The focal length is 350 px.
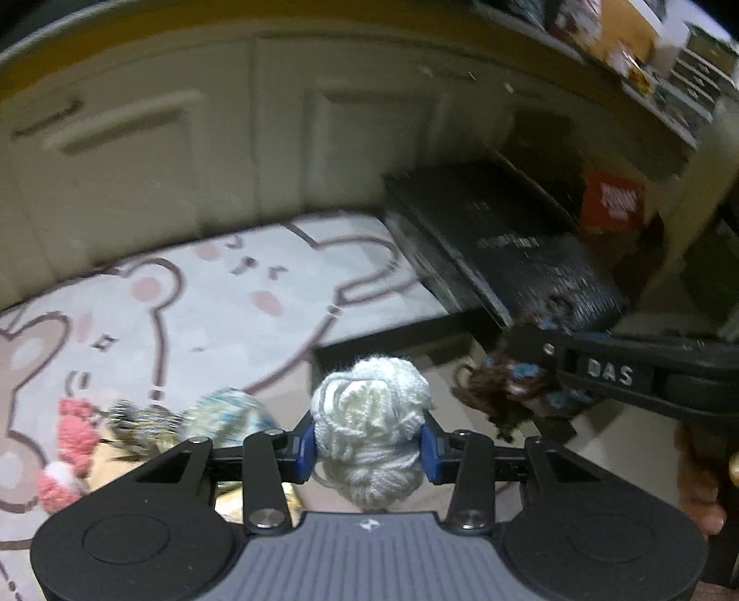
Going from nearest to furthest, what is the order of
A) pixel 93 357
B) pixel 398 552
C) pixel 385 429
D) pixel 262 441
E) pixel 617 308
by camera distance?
pixel 398 552 < pixel 262 441 < pixel 385 429 < pixel 93 357 < pixel 617 308

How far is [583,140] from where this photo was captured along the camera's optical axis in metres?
0.571

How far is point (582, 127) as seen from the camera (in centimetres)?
54.4

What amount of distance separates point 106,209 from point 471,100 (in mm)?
572

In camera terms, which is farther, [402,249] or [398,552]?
[402,249]

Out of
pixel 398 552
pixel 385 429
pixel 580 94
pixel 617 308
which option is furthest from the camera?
pixel 580 94

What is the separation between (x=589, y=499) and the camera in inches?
2.29

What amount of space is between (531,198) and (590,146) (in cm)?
34.3

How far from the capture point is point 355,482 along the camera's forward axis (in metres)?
0.128

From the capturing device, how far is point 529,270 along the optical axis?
1.299 ft

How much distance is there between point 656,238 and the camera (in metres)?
0.591

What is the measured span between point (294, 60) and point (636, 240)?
2.437 ft

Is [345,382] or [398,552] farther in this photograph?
[345,382]

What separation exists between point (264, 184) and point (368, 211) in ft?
0.605

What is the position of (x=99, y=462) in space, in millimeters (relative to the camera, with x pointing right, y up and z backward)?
(-248, -114, -230)

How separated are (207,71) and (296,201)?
25.1 centimetres

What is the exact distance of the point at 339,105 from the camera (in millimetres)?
386

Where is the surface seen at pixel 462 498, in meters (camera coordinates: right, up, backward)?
(0.020, -0.035, -0.068)

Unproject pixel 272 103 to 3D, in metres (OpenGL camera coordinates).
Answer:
(-0.122, 0.296, -0.349)

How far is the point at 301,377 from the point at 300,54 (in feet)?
1.262

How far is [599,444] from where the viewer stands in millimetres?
552

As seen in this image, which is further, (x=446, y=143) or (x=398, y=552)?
(x=446, y=143)

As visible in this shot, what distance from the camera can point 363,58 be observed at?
1.103 feet
